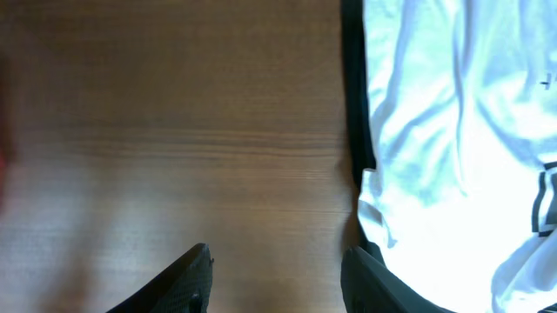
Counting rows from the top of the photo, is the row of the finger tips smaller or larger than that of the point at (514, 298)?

Smaller

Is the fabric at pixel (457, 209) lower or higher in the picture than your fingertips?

Higher

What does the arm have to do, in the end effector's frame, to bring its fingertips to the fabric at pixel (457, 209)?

Right: 0.180 m / down: 0.094 m / forward: 0.161 m

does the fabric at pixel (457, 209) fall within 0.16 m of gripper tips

No

